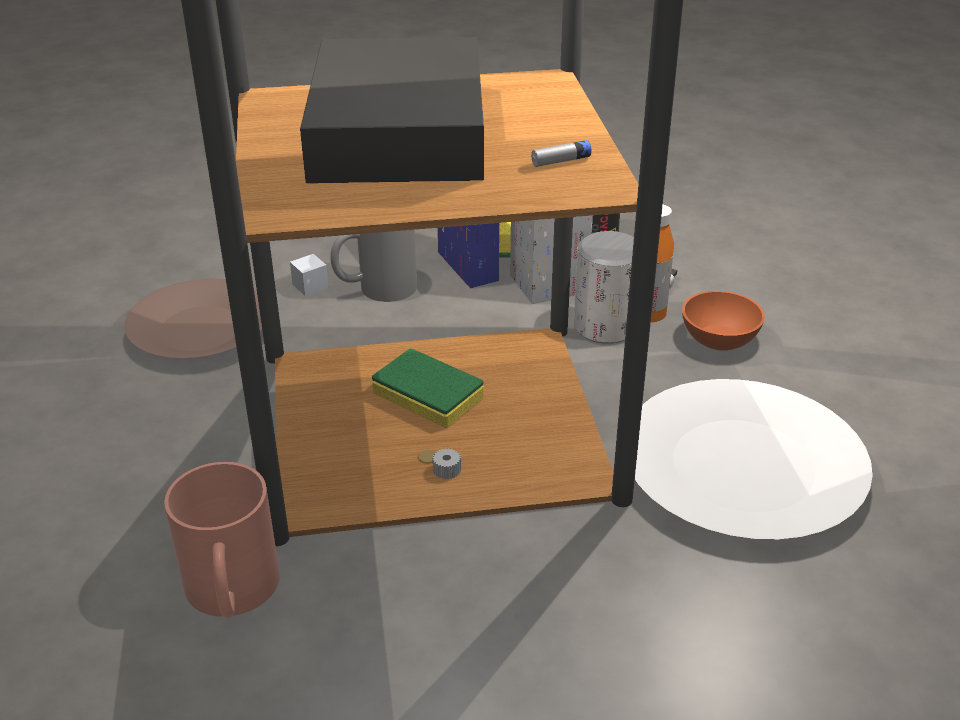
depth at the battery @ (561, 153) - 37 inches
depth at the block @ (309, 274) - 54 inches
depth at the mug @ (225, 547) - 36 inches
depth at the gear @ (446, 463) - 43 inches
